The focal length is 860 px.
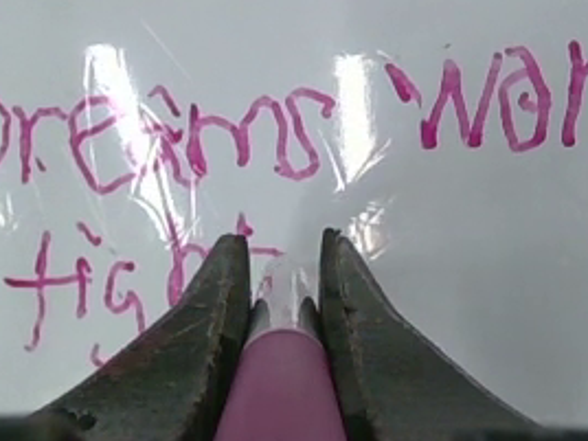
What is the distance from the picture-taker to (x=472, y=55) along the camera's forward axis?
199mm

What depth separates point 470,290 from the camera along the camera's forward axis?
21.6 centimetres

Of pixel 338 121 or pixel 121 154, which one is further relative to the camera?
pixel 121 154

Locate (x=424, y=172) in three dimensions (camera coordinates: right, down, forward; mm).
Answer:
(32, -12, 211)

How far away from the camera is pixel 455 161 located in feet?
0.682

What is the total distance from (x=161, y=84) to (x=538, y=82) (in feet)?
0.323

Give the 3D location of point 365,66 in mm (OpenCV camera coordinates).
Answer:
(18, -38, 209)

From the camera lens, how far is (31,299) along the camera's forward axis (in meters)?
0.267

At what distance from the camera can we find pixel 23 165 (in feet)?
0.831

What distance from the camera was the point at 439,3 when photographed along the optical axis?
19.8 centimetres

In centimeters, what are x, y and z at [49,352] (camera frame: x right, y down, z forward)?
(-7.5, 4.0, 27.1)

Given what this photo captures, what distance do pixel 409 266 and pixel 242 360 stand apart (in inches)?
4.78

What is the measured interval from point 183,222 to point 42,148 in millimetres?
48

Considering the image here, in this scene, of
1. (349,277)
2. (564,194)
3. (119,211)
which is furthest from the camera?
(119,211)

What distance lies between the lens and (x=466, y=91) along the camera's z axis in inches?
7.94

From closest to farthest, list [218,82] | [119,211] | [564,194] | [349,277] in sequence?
1. [349,277]
2. [564,194]
3. [218,82]
4. [119,211]

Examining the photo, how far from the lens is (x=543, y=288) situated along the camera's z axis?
210mm

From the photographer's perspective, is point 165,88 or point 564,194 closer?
point 564,194

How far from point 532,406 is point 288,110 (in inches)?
3.81

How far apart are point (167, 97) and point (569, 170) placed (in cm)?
10.5

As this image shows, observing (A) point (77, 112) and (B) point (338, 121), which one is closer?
(B) point (338, 121)

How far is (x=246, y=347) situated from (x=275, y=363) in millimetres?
12

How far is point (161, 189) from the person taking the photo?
0.239 meters
